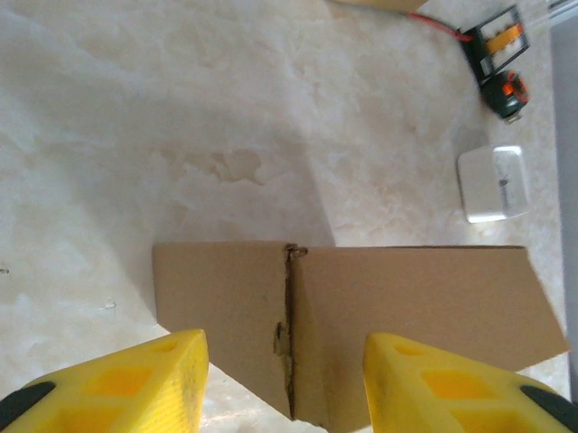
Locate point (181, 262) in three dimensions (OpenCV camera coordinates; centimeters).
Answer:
(-5.3, 2.3, 18.6)

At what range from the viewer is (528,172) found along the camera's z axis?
21.01 inches

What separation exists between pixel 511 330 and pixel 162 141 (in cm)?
22.2

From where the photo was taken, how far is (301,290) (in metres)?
0.11

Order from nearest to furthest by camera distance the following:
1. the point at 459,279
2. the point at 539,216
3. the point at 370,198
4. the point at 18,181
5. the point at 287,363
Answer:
1. the point at 287,363
2. the point at 459,279
3. the point at 18,181
4. the point at 370,198
5. the point at 539,216

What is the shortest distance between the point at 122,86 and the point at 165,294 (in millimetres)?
135

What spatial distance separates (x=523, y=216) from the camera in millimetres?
512

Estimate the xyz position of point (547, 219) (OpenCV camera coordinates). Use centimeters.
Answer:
(41.9, 0.0, 55.6)

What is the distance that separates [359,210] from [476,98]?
27.4cm

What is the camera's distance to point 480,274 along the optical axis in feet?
0.51

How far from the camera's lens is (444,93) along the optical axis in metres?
0.43

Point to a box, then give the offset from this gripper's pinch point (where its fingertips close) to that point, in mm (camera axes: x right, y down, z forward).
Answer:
[379,308], offset (31, -5, 24)

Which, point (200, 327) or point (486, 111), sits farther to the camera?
point (486, 111)

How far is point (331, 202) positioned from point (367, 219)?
0.04 metres

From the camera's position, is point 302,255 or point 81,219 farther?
point 81,219

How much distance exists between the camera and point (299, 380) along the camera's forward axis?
0.10 meters

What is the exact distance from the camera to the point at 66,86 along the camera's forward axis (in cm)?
20.8

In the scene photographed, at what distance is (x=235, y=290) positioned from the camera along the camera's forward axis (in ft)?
0.45
